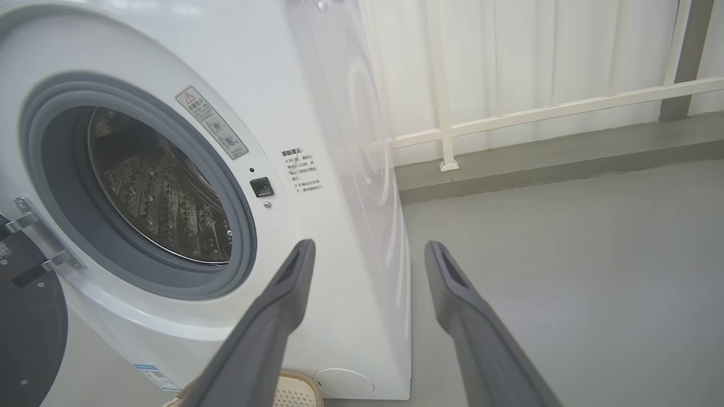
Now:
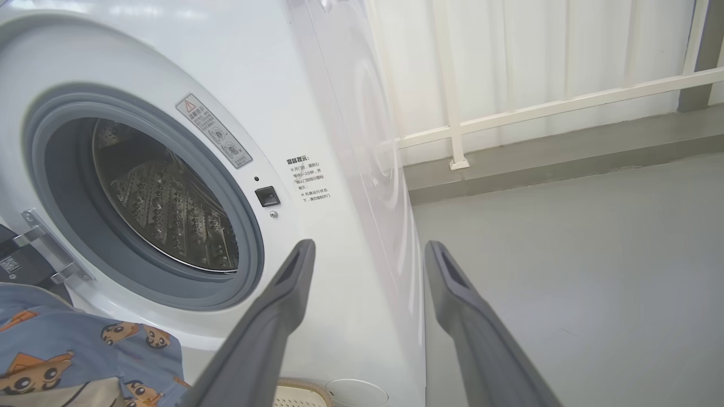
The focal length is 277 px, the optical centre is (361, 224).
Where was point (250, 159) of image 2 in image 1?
[246, 151]
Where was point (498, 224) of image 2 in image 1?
[484, 224]
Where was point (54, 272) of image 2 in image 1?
[45, 259]
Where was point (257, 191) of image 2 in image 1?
[251, 182]
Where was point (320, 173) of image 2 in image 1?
[313, 165]
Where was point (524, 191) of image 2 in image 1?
[510, 194]
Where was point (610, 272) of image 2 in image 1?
[588, 271]
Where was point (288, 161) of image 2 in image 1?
[283, 153]
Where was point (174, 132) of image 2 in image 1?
[173, 122]
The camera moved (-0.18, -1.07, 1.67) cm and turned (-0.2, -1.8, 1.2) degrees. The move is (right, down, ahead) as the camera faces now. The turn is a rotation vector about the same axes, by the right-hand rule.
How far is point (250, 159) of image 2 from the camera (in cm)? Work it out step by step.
Match in image 1: (246, 151)
Lens distortion: small
Without the rotation = (246, 151) rotated by (0.2, 1.8, -1.2) degrees = (254, 153)
Disparity in y = 153 - 159 = -6 px, too small to triangulate
Estimated depth ≈ 28.5 cm
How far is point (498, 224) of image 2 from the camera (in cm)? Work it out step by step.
Match in image 1: (484, 224)
Lens distortion: small
Without the rotation = (484, 224) rotated by (0.2, 1.8, -1.2) degrees = (495, 220)
Disparity in y = 220 - 224 = -4 px, too small to triangulate
Estimated depth ≈ 89.3 cm
